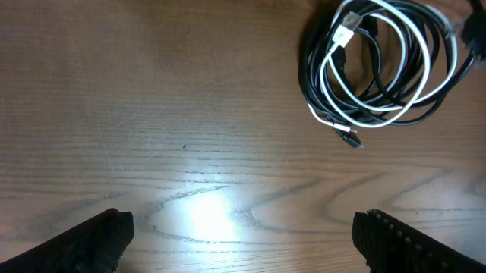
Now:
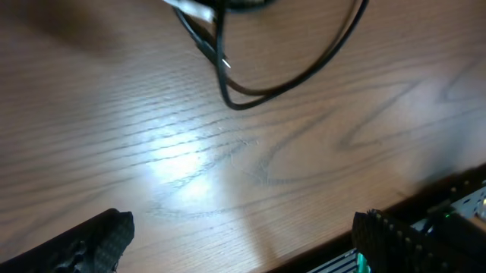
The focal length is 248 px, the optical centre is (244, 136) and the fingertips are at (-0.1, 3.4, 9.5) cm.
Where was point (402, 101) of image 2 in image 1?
[437, 181]
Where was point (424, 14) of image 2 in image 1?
[455, 122]
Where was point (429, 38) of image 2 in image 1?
[459, 140]
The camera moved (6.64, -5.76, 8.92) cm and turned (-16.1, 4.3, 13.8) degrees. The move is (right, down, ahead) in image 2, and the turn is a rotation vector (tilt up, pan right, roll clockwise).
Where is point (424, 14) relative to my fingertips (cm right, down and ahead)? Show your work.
In image 1: (455, 122)
Lens distortion: small, but the shift is too small to rely on once the turn is undone
Estimated depth ~ 21.8 cm
Right of the camera ~ 16.0 cm
Down from the camera ~ -11.0 cm
From the fingertips = (right, down, depth) - fingertips = (16.0, -11.0, 21.8) - (-0.1, 3.4, 9.5) = (16.1, -14.4, 12.3) cm
Between the fingers? no
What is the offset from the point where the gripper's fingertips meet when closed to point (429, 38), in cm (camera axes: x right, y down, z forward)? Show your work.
In image 1: (459, 140)
Lens distortion: small
Corrected for the turn = (459, 140) rotated by (16.1, -4.3, -13.8) degrees = (427, 21)
Shift in y = 21 - 38 = -17 px
Pixels from centre = 21 - 136 = -115 px
Depth = (focal length * move down - pixels from centre * move ahead) / shift = (248 * (-5.76) - (-115) * 8.92) / (-17) = (-1428.48 - (-1025.8)) / (-17) = -402.68 / (-17) = 23.7 cm
Right of the camera ~ 18.0 cm
Down from the camera ~ -9.6 cm
From the fingertips = (right, down, depth) - fingertips = (18.0, -9.6, 23.7) - (-0.1, 3.4, 9.5) = (18.1, -13.0, 14.2) cm
Between the fingers? no
